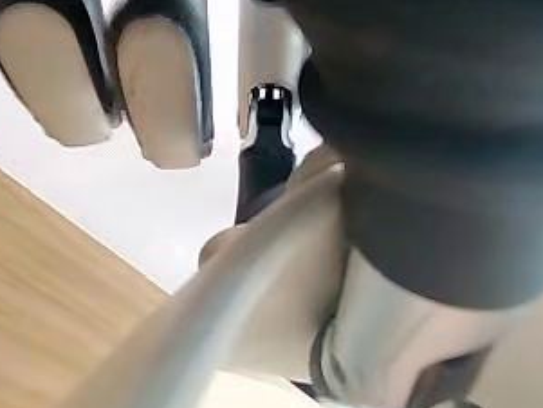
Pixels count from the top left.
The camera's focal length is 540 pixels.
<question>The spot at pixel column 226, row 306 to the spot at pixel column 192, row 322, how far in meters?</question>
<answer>Roughly 0.005 meters.</answer>
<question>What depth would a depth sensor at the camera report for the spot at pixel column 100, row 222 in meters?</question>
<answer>Roughly 0.167 meters.</answer>
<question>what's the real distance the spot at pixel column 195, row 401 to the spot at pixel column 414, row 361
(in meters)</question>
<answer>Roughly 0.034 meters.</answer>
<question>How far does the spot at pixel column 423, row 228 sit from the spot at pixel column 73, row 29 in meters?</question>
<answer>Roughly 0.062 meters.</answer>
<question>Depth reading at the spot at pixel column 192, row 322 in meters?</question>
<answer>Roughly 0.076 meters.</answer>
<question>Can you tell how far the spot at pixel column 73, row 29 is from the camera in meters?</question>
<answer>Roughly 0.086 meters.</answer>
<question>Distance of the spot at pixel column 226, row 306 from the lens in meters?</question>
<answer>Roughly 0.077 meters.</answer>
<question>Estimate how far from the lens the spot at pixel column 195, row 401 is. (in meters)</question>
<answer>Roughly 0.072 meters.</answer>
